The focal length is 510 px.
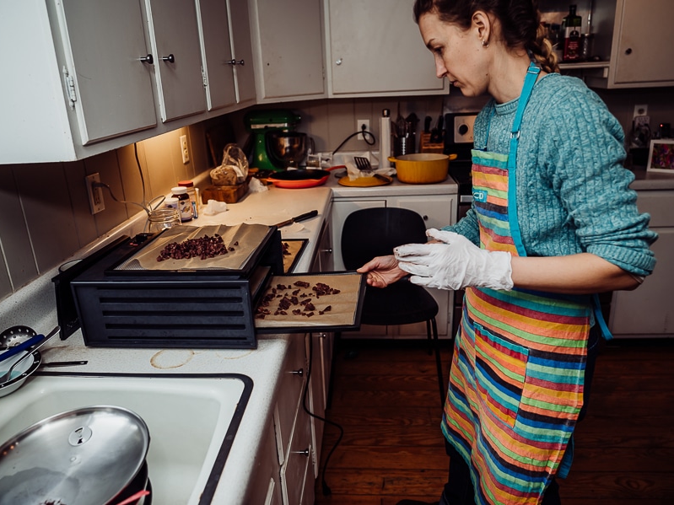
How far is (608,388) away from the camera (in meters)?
2.47

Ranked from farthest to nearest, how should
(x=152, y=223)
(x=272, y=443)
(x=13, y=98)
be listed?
(x=152, y=223)
(x=272, y=443)
(x=13, y=98)

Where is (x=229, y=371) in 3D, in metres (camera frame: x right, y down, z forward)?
(-0.21, 0.24, 1.00)

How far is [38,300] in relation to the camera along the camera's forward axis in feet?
3.97

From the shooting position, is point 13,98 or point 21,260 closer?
point 13,98

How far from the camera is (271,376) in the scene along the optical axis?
0.98m

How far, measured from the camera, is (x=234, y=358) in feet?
3.44

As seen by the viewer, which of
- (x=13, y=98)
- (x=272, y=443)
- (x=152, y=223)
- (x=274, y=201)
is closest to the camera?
(x=13, y=98)

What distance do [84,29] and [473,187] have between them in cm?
92

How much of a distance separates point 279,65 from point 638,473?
2.39m

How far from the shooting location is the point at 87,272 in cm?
108

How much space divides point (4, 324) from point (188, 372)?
452mm

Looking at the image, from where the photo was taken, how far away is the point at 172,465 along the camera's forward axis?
966mm

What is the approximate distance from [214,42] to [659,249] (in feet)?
7.58

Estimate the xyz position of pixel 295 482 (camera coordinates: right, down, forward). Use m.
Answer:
(-0.11, 0.60, 1.33)

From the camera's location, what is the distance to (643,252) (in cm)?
95

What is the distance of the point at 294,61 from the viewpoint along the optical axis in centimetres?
261

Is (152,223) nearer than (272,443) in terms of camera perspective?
No

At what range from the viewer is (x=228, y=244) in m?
1.22

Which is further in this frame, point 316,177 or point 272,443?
point 316,177

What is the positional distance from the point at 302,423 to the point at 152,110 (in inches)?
37.7

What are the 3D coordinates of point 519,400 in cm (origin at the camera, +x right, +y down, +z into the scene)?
(41, 33, 115)

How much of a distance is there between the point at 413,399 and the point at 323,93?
167 cm
